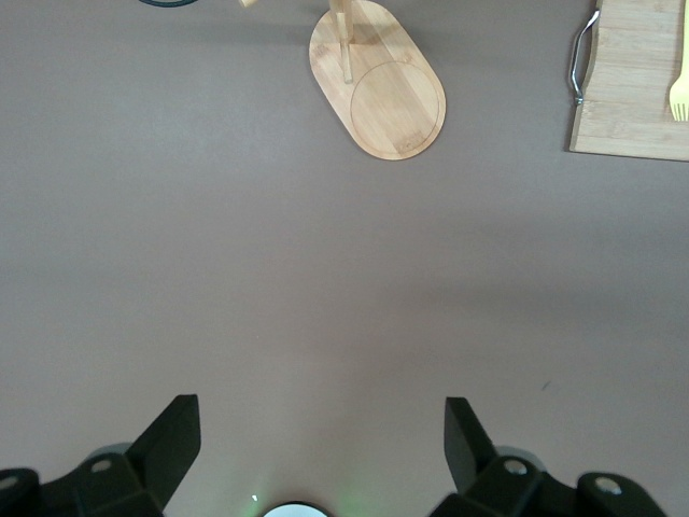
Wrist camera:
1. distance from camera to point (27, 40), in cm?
56.1 centimetres
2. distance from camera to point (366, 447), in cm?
68.6 centimetres
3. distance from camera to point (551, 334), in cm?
63.8 centimetres
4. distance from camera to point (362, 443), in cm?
68.5 centimetres
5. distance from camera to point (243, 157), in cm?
59.0 centimetres
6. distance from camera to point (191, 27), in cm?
55.4 centimetres
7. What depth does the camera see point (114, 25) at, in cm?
55.5 centimetres
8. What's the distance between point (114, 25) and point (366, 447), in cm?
72.4 centimetres
